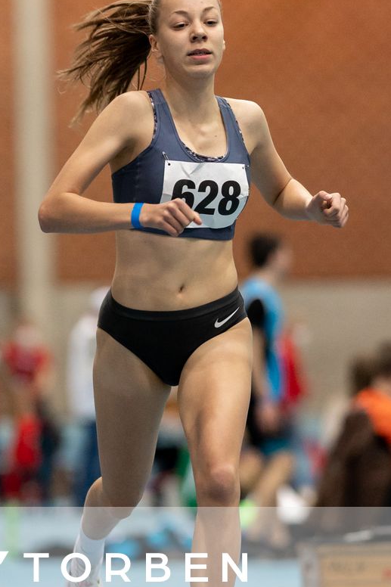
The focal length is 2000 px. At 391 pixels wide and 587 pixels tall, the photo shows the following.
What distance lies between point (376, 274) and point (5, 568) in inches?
695

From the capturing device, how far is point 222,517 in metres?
5.89

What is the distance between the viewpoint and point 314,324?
3021 cm

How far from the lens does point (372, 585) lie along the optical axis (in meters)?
8.88

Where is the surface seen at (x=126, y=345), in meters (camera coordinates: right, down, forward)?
(-0.21, 0.16, 6.07)

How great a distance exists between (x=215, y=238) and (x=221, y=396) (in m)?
0.49

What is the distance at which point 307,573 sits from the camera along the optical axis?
8819mm

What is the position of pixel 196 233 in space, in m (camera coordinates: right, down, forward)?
(0.00, -0.18, 6.05)

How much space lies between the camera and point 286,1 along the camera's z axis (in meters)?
30.1

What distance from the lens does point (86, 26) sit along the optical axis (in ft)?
21.6

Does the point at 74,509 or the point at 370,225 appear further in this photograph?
the point at 370,225

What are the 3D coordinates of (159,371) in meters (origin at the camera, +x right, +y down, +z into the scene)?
(-0.11, 0.24, 6.12)

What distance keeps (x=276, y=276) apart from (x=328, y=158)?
56.1 feet

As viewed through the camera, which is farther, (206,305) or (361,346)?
(361,346)

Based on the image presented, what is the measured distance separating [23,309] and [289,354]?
11222 mm

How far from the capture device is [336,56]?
99.2 ft

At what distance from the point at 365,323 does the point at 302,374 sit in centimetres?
262

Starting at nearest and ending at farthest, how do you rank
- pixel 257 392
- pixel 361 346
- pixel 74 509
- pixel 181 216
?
pixel 181 216
pixel 257 392
pixel 74 509
pixel 361 346

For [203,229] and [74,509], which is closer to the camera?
[203,229]

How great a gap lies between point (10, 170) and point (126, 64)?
23291 mm

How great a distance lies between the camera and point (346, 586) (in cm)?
887

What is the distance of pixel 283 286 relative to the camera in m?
29.8

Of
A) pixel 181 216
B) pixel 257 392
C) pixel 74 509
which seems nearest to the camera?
pixel 181 216
